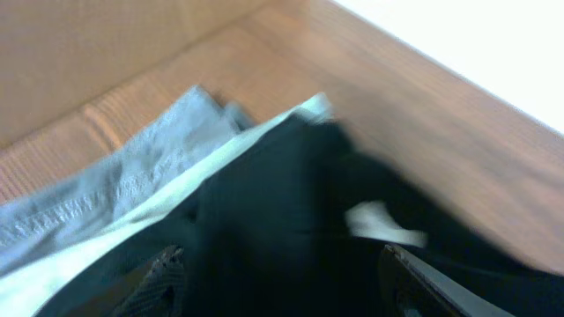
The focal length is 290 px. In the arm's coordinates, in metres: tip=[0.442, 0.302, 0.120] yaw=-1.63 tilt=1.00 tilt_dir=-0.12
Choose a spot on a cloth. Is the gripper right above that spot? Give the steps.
Cloth: at (28, 286)
Going straight down, the gripper lands at: (267, 292)
Error right in the image ≈ -0.134 m
Error up in the image ≈ 0.000 m
Image right, in the arm's axes = (cos(yaw), sin(yaw)) = (cos(-1.63), sin(-1.63)) = (-0.059, -0.998)
Image up, in the arm's axes = (-sin(yaw), cos(yaw)) = (0.998, -0.059)
Move = error right · image right + error up · image up = -0.134 · (-0.059, -0.998) + 0.000 · (0.998, -0.059) = (0.008, 0.134) m
Goal = tip + move = (0.442, 0.302) + (0.008, 0.134) = (0.450, 0.436) m
Distance to move = √(0.008² + 0.134²) = 0.134 m
Lined up (within 0.02 m)? 0.134 ≥ 0.02, so no
